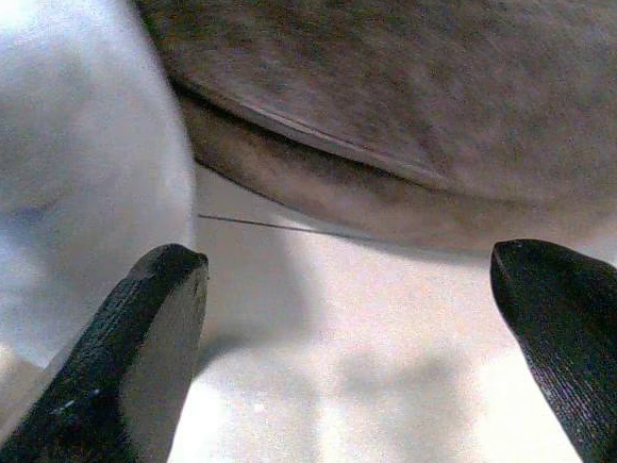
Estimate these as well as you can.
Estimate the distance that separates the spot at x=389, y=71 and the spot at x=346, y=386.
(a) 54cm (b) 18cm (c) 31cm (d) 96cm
c
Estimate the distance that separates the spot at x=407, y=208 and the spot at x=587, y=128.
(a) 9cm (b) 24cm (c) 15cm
c
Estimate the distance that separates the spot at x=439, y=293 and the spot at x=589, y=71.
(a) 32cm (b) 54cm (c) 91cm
a
